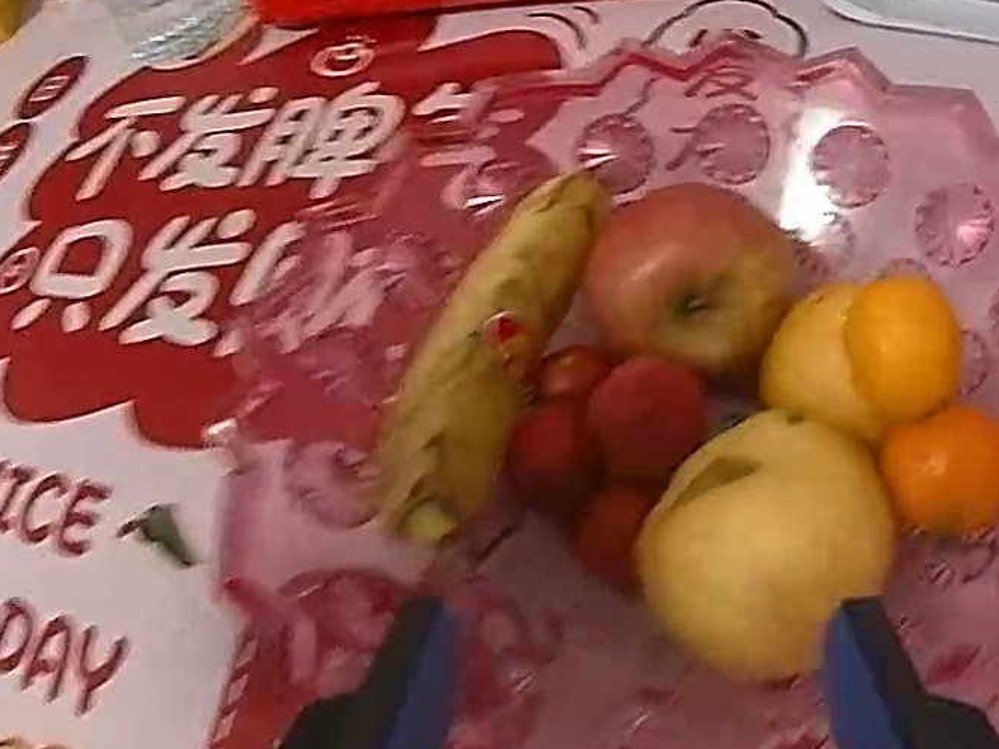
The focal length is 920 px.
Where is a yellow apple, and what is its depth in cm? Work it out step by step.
Position in the image: (773, 523)
Edge pixels: (681, 642), (856, 443)
Apparent size = √((856 − 681)² + (642 − 443)²) = 265 px
True size ≈ 6.8 cm
Distance from the camera = focal length × true size ÷ apparent size = 920 × 6.8 ÷ 265 = 23.6 cm
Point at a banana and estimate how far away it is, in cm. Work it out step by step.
Position in the image: (454, 406)
Edge pixels: (430, 329), (530, 370)
Apparent size = √((530 − 430)² + (370 − 329)²) = 108 px
True size ≈ 3.3 cm
Distance from the camera = focal length × true size ÷ apparent size = 920 × 3.3 ÷ 108 = 28.1 cm
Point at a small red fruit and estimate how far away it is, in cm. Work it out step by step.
Position in the image: (648, 413)
Edge pixels: (600, 463), (692, 371)
Apparent size = √((692 − 600)² + (463 − 371)²) = 130 px
True size ≈ 3.8 cm
Distance from the camera = focal length × true size ÷ apparent size = 920 × 3.8 ÷ 130 = 26.9 cm
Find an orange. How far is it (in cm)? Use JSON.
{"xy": [949, 468], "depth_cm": 23.2}
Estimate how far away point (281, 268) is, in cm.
37.9
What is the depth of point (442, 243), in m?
0.313
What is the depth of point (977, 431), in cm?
23.4
